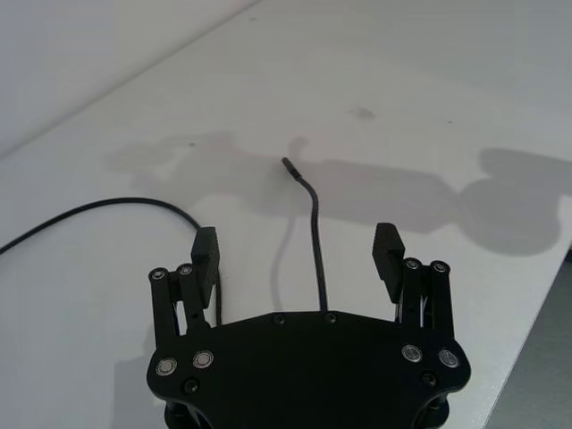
Question: What's the additional depth of pixel <41, 110> compared with pixel <377, 347>?
Answer: The extra depth of pixel <41, 110> over pixel <377, 347> is 0.318 m.

Question: Compute the depth difference, pixel <326, 149> minus pixel <417, 381>.
Answer: The range offset of pixel <326, 149> beyond pixel <417, 381> is 0.296 m.

Question: Does pixel <217, 136> appear closer to the camera than pixel <486, 359> in this picture?
Answer: no

Question: Roughly how far is pixel <41, 110> from pixel <326, 149> in the actual scene?
Answer: The segment joining pixel <41, 110> and pixel <326, 149> has a length of 0.344 m.

Question: Depth reading at pixel <309, 257>?
Answer: Seen from the camera, pixel <309, 257> lies at a depth of 0.305 m.

